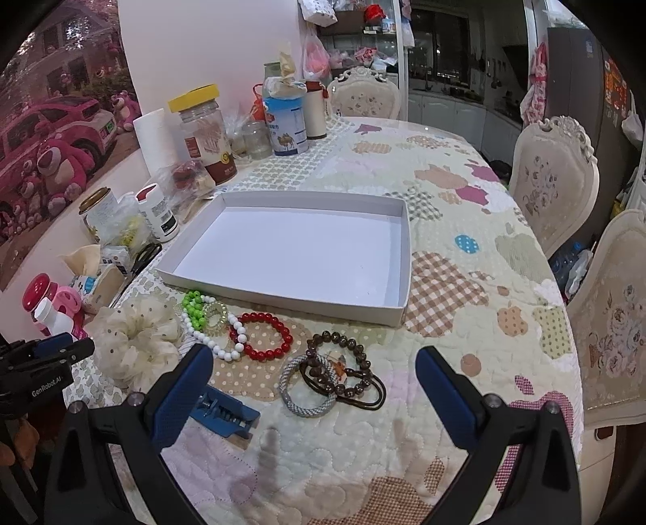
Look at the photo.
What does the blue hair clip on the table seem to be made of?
Shiny blue plastic
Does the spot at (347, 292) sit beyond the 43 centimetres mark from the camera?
no
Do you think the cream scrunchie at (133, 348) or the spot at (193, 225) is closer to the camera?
the cream scrunchie at (133, 348)
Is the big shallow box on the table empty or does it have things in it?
The box is empty.
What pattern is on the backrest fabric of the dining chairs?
Floral
